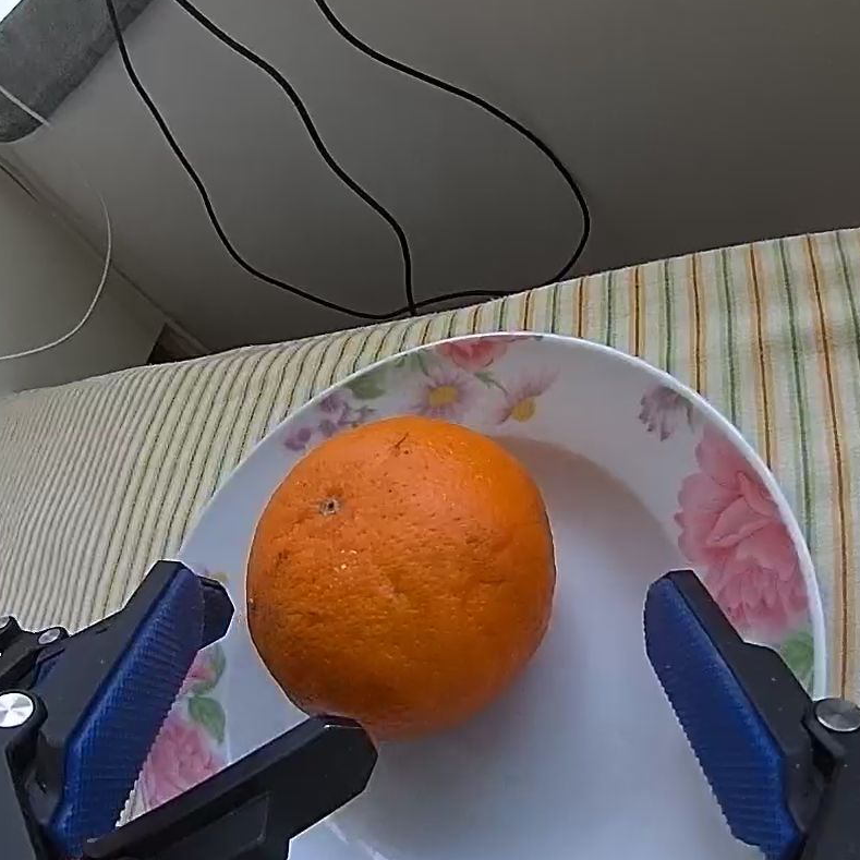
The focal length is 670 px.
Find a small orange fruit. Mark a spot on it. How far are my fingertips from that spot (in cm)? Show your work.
Where the fingertips would meet: pixel (424, 582), depth ~ 12.9 cm
Small orange fruit: pixel (399, 577), depth ~ 11.7 cm
Forward = object depth - fingertip depth = 11.7 - 12.9 = -1.2 cm
Right of the fingertips ~ -0.5 cm
Down from the fingertips ~ -0.4 cm
Total distance = sqrt(forward**2 + right**2 + down**2) = sqrt((-1.2)**2 + (-0.5)**2 + (-0.4)**2) = 1.4 cm
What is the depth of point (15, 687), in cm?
13.1
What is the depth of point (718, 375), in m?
0.173
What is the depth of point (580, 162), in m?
0.362
